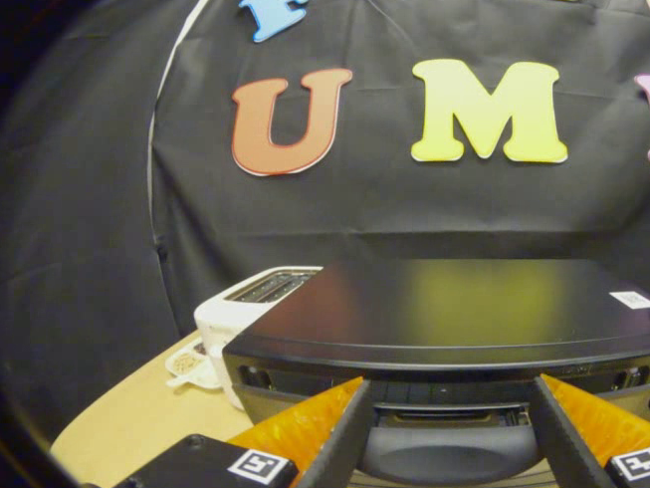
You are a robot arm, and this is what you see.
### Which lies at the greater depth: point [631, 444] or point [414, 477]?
point [414, 477]

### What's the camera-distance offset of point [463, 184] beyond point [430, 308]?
0.410 meters

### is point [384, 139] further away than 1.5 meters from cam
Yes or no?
no

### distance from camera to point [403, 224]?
0.666 meters

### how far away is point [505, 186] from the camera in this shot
0.596 meters

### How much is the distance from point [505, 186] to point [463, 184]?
0.090 meters

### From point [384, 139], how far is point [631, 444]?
0.721 meters

